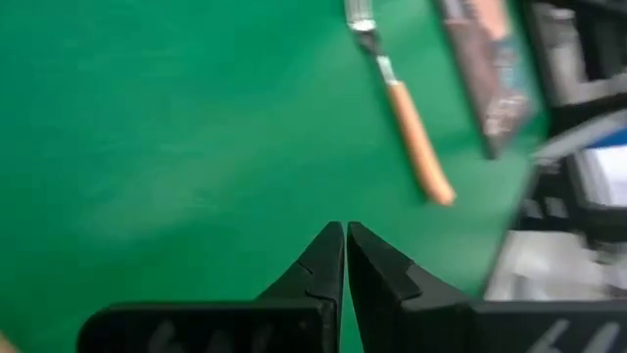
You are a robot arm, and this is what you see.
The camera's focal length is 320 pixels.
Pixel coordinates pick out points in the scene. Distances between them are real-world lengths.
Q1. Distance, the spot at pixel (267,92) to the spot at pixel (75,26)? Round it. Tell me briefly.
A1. Estimated: 10 centimeters.

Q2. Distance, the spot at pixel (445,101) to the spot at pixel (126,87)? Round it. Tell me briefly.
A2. Estimated: 32 centimeters.

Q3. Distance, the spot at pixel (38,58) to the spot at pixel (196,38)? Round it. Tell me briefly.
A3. Estimated: 7 centimeters.

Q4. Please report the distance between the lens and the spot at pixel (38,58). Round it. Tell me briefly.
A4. The spot at pixel (38,58) sits about 12 centimeters away.

